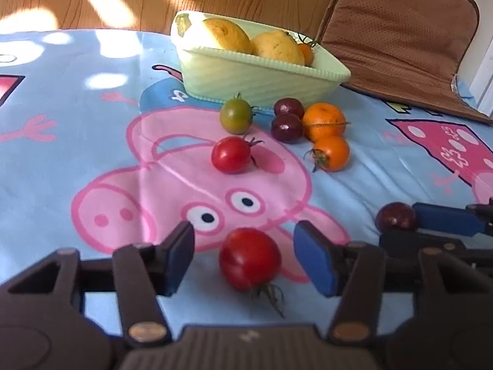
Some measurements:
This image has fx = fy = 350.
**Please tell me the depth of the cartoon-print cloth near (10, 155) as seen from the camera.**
18.4cm.

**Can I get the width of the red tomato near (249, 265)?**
2.9cm.

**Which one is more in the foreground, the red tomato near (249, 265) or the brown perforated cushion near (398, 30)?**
The red tomato.

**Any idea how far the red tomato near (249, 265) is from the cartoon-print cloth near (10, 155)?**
16.6cm.

